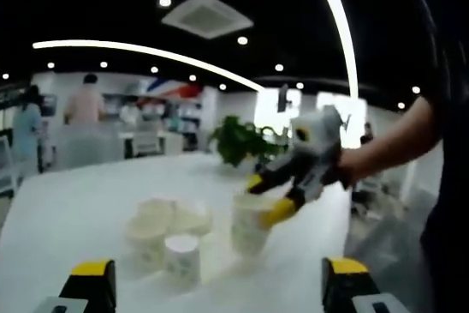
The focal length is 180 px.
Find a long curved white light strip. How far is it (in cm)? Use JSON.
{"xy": [247, 81], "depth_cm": 500.8}
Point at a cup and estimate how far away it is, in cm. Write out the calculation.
Location: (249, 234)
Opposite edges: (232, 222), (269, 229)
Apparent size = √((269 - 232)² + (229 - 222)²) = 38 px
Real size ≈ 5.4 cm
Distance = focal length × real size / apparent size = 180 × 5.4 / 38 = 25.6 cm
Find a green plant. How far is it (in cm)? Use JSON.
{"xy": [240, 140], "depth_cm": 83.3}
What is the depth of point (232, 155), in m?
0.890
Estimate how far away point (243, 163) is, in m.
0.917
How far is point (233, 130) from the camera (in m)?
0.837
